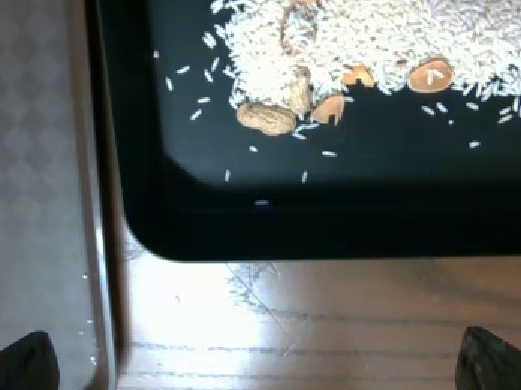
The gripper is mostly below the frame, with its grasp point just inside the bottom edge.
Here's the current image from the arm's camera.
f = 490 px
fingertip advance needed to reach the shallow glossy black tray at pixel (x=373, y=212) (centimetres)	14.1
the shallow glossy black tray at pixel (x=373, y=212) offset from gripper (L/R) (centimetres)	right 6.1
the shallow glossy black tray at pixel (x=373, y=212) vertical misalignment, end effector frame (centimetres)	down 3.6
